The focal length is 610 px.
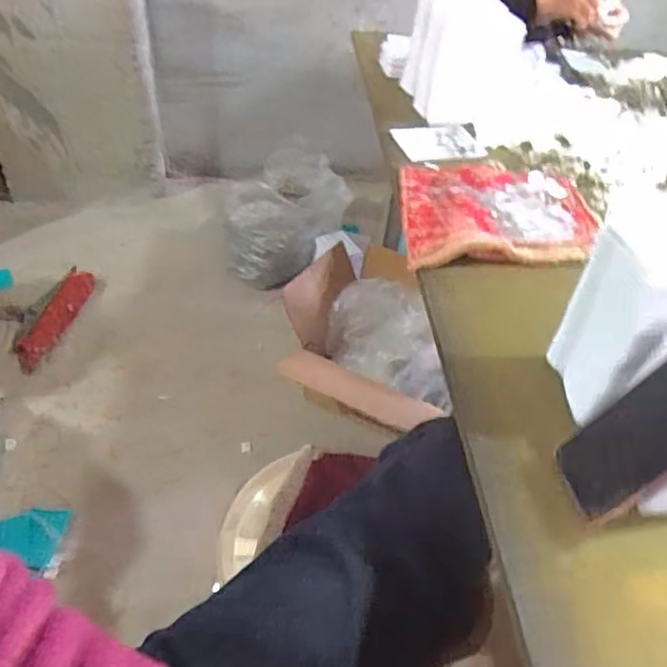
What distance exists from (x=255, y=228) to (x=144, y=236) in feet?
1.401

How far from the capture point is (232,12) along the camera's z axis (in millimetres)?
1941

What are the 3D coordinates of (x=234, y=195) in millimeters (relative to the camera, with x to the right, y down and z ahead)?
(-272, -378, 1683)

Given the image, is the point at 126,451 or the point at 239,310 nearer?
the point at 126,451

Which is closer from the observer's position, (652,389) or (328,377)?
(652,389)

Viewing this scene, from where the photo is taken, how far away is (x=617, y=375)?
517mm

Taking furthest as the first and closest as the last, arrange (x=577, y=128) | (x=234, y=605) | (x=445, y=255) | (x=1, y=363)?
(x=1, y=363) > (x=577, y=128) > (x=445, y=255) > (x=234, y=605)

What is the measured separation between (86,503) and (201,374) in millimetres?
452

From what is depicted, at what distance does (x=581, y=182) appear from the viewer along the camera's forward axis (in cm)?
88.6

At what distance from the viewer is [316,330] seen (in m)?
1.530

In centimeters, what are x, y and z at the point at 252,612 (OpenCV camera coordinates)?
(-7.1, 24.6, 52.7)

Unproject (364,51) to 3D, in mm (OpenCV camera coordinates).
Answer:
(65, -583, 1278)

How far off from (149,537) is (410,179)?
2.763 feet

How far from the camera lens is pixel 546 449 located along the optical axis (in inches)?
20.86

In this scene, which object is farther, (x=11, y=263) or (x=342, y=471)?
(x=11, y=263)

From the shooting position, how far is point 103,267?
1810 mm

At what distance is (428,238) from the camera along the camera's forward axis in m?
0.749

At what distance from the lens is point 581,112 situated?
1.055m

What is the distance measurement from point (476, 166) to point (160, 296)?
1166mm

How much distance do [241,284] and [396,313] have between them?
1.774ft

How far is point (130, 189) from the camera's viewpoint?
1.996 meters

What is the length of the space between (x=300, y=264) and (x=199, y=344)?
14.46 inches

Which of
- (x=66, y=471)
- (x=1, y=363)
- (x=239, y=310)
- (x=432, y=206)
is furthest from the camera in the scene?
(x=239, y=310)
